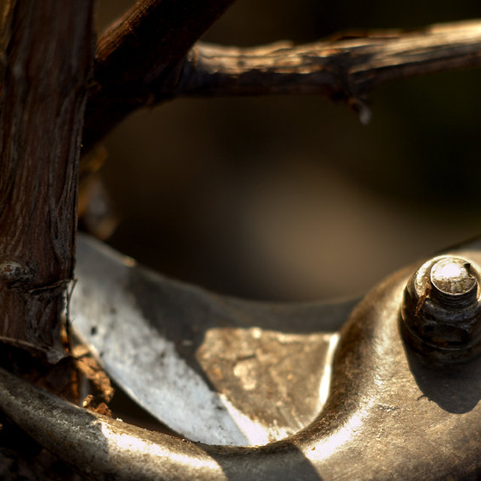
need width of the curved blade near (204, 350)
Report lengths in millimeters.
20 mm
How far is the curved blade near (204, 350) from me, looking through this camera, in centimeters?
13.8 cm
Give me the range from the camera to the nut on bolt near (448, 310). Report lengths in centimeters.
11.9 cm
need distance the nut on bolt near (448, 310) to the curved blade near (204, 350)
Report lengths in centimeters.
3.6 cm
